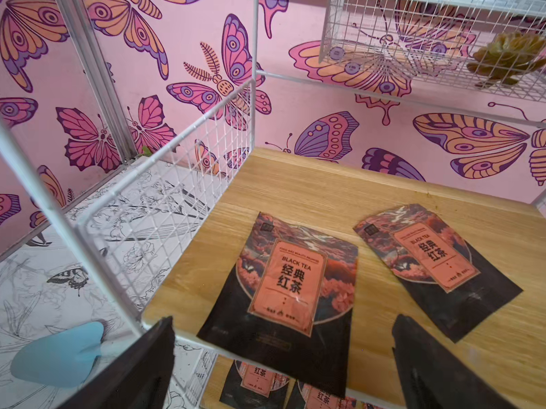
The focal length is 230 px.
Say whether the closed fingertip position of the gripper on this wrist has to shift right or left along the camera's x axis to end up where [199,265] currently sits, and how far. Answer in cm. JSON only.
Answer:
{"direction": "left", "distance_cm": 5.3}

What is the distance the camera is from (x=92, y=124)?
0.58 metres

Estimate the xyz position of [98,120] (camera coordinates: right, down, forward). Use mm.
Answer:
(-431, -195, 590)

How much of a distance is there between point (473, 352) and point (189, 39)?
0.57 m

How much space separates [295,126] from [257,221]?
369mm

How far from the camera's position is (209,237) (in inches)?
6.73

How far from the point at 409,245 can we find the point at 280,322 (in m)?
0.11

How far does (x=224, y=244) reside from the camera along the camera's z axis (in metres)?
0.17

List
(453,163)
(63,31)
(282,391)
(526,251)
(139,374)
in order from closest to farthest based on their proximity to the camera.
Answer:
(139,374) < (526,251) < (282,391) < (453,163) < (63,31)

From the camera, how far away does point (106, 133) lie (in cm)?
62.1

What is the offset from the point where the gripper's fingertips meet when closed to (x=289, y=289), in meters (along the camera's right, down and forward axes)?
(0.005, 0.000, 0.048)

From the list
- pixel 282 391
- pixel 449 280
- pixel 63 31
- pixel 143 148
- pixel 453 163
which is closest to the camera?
pixel 449 280

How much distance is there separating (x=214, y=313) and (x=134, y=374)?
0.06m

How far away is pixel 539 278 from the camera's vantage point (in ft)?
0.53

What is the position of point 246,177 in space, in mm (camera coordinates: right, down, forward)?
(-25, -24, 222)

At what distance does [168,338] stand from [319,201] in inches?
5.86

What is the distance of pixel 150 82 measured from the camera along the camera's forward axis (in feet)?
1.76

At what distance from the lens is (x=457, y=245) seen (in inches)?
6.83

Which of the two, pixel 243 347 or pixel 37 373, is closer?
pixel 243 347

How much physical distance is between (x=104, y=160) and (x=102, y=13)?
317mm

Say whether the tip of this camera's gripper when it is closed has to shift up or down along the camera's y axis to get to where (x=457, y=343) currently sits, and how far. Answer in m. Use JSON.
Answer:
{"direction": "down", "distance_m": 0.025}

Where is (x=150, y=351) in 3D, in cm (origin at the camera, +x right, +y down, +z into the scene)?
(-4.1, 4.6, 8.1)

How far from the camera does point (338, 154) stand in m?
0.51

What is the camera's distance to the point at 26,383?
0.31m

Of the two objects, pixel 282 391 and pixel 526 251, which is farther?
pixel 282 391

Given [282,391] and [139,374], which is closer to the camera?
[139,374]

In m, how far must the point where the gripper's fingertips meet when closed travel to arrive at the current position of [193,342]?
0.06
